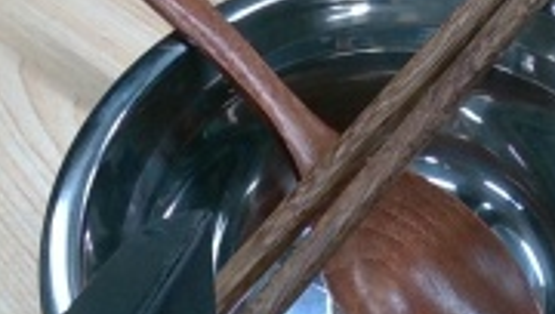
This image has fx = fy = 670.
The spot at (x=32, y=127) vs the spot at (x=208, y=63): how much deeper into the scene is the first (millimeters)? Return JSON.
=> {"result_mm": 62}
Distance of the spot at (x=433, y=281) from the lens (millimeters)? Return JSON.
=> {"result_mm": 141}
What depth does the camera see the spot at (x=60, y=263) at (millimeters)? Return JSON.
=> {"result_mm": 127}
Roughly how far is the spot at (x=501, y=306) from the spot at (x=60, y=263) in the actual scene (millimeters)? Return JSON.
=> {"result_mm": 91}
